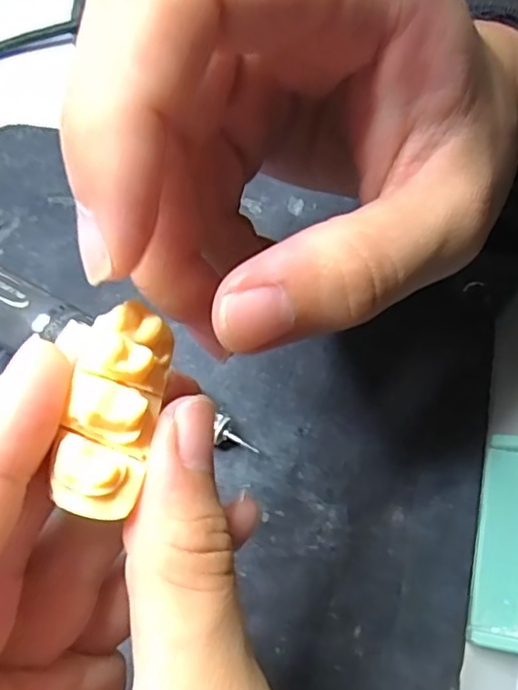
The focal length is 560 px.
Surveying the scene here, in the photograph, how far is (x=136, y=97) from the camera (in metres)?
0.09

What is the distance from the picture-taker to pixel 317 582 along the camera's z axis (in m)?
0.19

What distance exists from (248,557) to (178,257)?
125mm

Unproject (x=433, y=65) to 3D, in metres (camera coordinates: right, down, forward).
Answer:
(0.036, -0.052, 0.112)

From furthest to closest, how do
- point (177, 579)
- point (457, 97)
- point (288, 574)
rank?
point (288, 574)
point (457, 97)
point (177, 579)

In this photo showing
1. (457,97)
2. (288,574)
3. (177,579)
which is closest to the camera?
(177,579)

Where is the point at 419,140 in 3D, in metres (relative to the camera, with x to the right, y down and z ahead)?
(0.036, -0.041, 0.120)

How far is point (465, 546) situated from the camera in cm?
18.5

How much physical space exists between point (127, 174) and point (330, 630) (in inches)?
6.42

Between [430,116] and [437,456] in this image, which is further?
[437,456]

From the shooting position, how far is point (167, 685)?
0.09 meters

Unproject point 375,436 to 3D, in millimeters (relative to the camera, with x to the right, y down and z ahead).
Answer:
(48, 38, 205)

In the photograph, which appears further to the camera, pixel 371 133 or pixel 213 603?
pixel 371 133

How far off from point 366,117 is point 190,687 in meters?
0.11

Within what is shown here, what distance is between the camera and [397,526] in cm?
19.4

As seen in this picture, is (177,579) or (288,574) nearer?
(177,579)

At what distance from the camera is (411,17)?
0.346 ft

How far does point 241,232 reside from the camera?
145 millimetres

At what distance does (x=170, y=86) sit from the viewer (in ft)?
0.29

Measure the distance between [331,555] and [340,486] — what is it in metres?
0.03

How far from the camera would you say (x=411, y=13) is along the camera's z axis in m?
0.10

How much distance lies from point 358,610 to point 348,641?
0.01 m
